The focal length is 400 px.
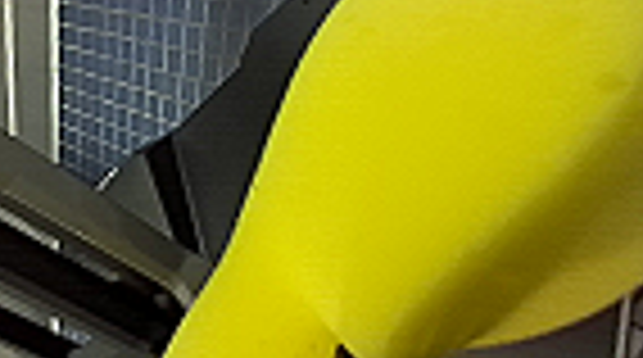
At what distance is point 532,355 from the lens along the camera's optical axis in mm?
266

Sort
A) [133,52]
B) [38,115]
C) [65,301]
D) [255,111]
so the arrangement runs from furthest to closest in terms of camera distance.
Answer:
[38,115] > [133,52] > [255,111] > [65,301]

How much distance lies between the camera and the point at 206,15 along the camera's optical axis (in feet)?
2.441

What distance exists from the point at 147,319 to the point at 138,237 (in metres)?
0.055

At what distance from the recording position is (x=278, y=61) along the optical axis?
1.224 feet

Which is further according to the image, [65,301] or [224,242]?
[224,242]

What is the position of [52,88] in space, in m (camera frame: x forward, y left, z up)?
(1.050, 0.737, 0.248)

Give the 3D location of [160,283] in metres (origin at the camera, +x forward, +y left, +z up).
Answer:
(0.265, 0.110, -0.071)

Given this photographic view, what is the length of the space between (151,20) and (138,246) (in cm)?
71.6

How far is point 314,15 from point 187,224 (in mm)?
292

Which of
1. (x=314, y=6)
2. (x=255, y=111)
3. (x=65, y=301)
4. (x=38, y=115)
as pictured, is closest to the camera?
(x=65, y=301)

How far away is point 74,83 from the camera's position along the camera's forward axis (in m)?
0.999

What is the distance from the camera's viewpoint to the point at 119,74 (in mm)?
899

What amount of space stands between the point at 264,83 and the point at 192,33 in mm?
466

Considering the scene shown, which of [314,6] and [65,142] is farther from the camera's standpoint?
[65,142]

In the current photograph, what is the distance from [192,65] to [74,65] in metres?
0.431

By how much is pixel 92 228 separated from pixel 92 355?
9.9 centimetres

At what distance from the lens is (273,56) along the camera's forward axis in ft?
1.230

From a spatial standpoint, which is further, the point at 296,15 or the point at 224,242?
the point at 224,242

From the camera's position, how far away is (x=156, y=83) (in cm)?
84.2

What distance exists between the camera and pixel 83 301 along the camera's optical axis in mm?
240

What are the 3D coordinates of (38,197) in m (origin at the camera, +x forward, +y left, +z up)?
(0.229, 0.169, -0.011)

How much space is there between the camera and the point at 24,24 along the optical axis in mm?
952
